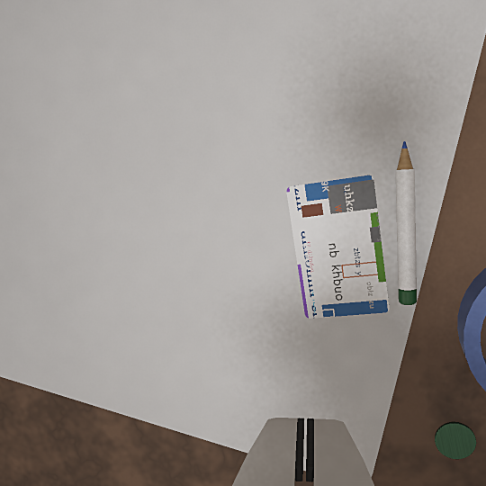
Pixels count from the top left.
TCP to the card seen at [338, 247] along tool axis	173 mm.
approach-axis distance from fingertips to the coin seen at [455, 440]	141 mm.
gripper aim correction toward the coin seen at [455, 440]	95 mm to the right and 134 mm down.
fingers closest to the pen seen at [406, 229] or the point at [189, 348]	The pen seen at [406, 229].
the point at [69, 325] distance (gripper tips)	276 mm.
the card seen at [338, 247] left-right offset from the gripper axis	18 mm to the right.
